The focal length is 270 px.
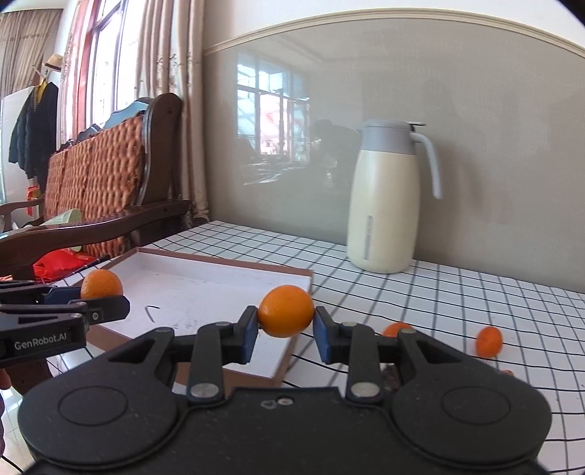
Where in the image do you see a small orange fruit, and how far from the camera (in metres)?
[489,341], 0.239 metres

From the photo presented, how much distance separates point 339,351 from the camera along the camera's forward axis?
0.311 ft

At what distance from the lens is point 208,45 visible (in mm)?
677

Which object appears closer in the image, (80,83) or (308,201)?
(308,201)

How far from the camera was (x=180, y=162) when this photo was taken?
30.51 inches

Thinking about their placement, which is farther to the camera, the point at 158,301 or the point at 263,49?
the point at 263,49

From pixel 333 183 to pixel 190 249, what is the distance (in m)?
0.36

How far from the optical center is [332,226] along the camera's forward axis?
654 millimetres

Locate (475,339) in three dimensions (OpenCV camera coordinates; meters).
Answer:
(0.253, 0.121, 0.284)

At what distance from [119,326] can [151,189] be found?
507 millimetres

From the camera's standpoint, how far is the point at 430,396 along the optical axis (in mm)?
50

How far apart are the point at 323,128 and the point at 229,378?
1.852 ft

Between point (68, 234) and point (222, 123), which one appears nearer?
point (68, 234)

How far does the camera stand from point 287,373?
264 millimetres

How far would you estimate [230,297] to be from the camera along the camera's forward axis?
0.40m

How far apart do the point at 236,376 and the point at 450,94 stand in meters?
0.60

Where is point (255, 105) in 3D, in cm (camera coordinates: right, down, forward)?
(-8.2, -38.6, 66.3)

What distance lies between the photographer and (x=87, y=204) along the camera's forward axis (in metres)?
0.88
